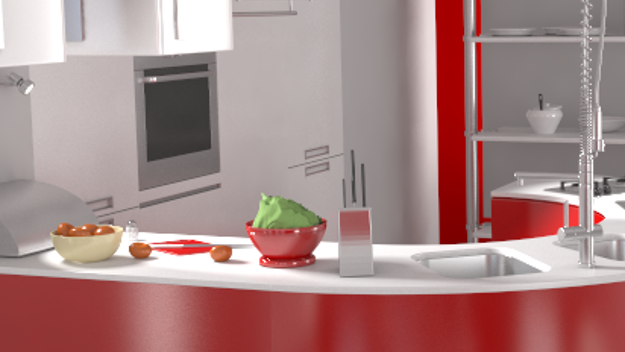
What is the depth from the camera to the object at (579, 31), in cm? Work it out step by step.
Edges: (554, 31), (600, 32)
Real size across the line of sight ≈ 23.7 cm
Size in the image = √((600 - 554)² + (32 - 31)²) = 46 px
Focal length ≈ 1350 px
Depth = focal length × real size / size in the image = 1350 × 23.7 / 46 = 695.5 cm
